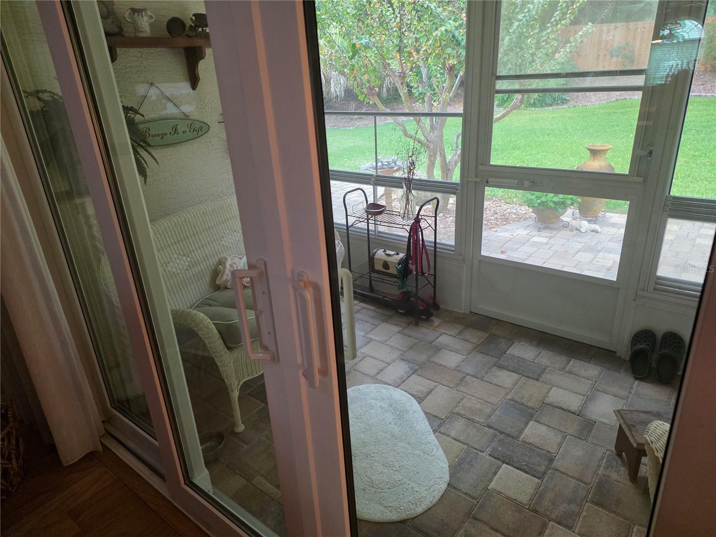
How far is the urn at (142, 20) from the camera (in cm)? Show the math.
Edges: (125, 17), (155, 17)
Real size ~ 14.9 cm
Size in the image = 155 - 125 = 30 px
Focal length ~ 480 px
Depth = focal length * real size / size in the image = 480 * 14.9 / 30 = 238.4 cm
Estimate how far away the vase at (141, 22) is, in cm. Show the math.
Edges: (125, 17), (155, 17)
Real size ~ 14.9 cm
Size in the image = 155 - 125 = 30 px
Depth = focal length * real size / size in the image = 480 * 14.9 / 30 = 238.4 cm
